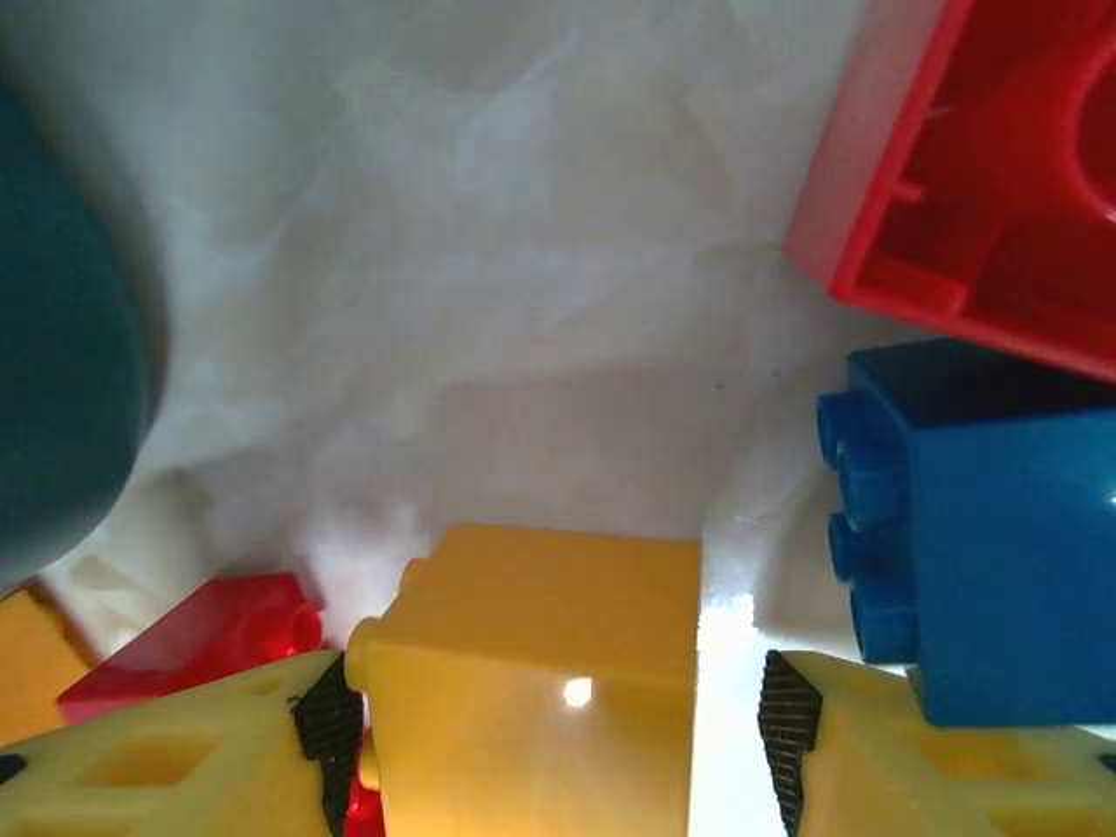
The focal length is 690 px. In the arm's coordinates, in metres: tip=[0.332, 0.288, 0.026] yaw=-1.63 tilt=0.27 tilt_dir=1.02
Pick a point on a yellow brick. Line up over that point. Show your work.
Yellow brick: at (541, 646)
Where the gripper would land: (562, 685)
Offset right in the picture ≈ 0.001 m
Offset up in the picture ≈ 0.016 m
Picture right, in the arm's axes = (cos(yaw), sin(yaw)) = (cos(-1.63), sin(-1.63)) = (-0.059, -0.998)
Picture up, in the arm's axes = (-sin(yaw), cos(yaw)) = (0.998, -0.059)
Move = offset right × picture right + offset up × picture up = 0.001 × (-0.059, -0.998) + 0.016 × (0.998, -0.059) = (0.016, -0.002) m
Target = tip + move = (0.332, 0.288) + (0.016, -0.002) = (0.348, 0.286) m
Distance to move = √(0.016² + (-0.002)²) = 0.016 m
Already lined up (within 0.02 m)? 0.016 < 0.02, so yes
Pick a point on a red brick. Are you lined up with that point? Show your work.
Red brick: at (977, 175)
Where the gripper would land: (562, 685)
Offset right in the picture ≈ 0.034 m
Offset up in the picture ≈ 0.065 m
Picture right, in the arm's axes = (cos(yaw), sin(yaw)) = (cos(-1.63), sin(-1.63)) = (-0.059, -0.998)
Picture up, in the arm's axes = (-sin(yaw), cos(yaw)) = (0.998, -0.059)
Move = offset right × picture right + offset up × picture up = 0.034 × (-0.059, -0.998) + 0.065 × (0.998, -0.059) = (0.063, -0.038) m
Target = tip + move = (0.332, 0.288) + (0.063, -0.038) = (0.395, 0.250) m
Distance to move = √(0.063² + (-0.038)²) = 0.074 m
Lined up (within 0.02 m)? 0.074 ≥ 0.02, so no
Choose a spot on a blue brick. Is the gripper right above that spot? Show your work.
Blue brick: at (994, 541)
Where the gripper would land: (562, 685)
Offset right in the picture ≈ 0.043 m
Offset up in the picture ≈ 0.035 m
Picture right, in the arm's axes = (cos(yaw), sin(yaw)) = (cos(-1.63), sin(-1.63)) = (-0.059, -0.998)
Picture up, in the arm's axes = (-sin(yaw), cos(yaw)) = (0.998, -0.059)
Move = offset right × picture right + offset up × picture up = 0.043 × (-0.059, -0.998) + 0.035 × (0.998, -0.059) = (0.032, -0.045) m
Target = tip + move = (0.332, 0.288) + (0.032, -0.045) = (0.364, 0.243) m
Distance to move = √(0.032² + (-0.045)²) = 0.055 m
Lined up (within 0.02 m)? 0.055 ≥ 0.02, so no
